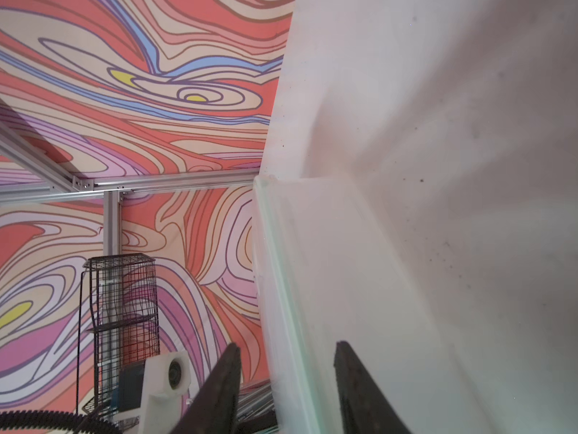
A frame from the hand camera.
The range from the camera to the surface at (231,370) is 8 cm.
From the surface at (315,37) to the surface at (24,358) it is 77 cm.
The front-to-back separation from the surface at (315,37) back to the surface at (100,319) is 28 cm.
Straight-line distance, the surface at (231,370) to the surface at (111,303): 60 cm.
The camera sees the surface at (24,358) at a depth of 50 cm.
From the lens, the surface at (151,57) is about 34 cm away.
Seen from the camera, the surface at (111,303) lies at a depth of 53 cm.
